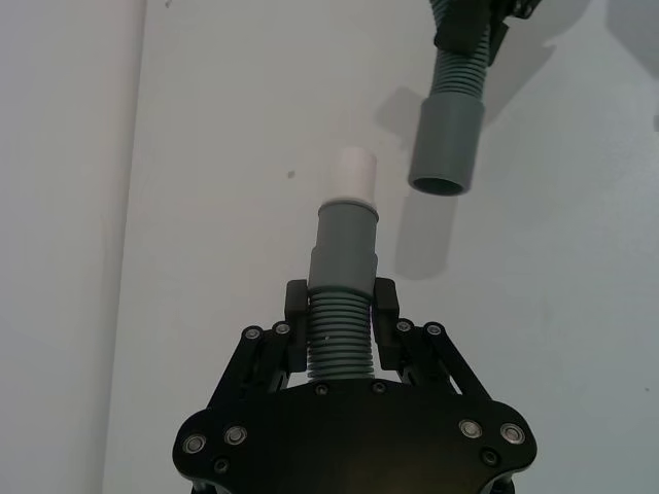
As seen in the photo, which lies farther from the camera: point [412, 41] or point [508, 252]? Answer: Point [412, 41]
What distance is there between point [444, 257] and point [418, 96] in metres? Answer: 0.111 meters
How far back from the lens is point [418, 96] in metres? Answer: 0.252 meters
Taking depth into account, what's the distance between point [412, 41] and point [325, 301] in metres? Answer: 0.205 meters
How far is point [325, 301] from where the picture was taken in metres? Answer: 0.160 meters
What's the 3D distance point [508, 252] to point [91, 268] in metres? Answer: 0.274 meters
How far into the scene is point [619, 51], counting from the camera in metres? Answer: 0.221 meters
